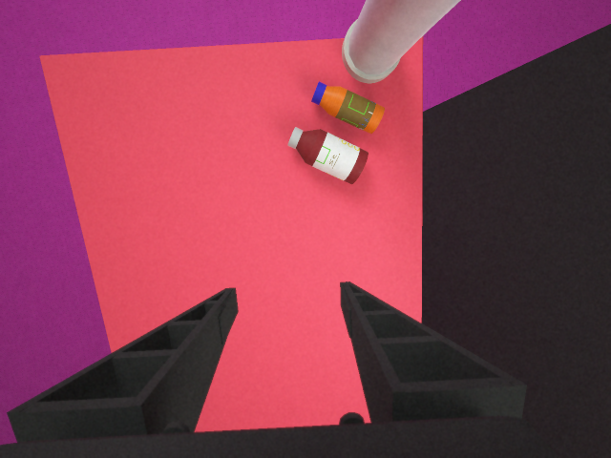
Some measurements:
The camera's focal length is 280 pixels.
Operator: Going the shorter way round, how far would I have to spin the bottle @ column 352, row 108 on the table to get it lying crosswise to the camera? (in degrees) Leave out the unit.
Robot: 23
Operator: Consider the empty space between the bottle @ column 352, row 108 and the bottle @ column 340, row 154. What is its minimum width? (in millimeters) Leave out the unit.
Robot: 27
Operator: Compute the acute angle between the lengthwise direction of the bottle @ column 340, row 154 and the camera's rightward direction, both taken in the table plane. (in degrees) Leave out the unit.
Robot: 24
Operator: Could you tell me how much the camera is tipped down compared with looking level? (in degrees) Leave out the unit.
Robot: 78
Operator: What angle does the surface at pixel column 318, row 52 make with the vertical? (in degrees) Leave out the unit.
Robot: 90
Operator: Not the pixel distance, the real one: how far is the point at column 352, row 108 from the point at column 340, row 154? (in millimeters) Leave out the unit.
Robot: 70
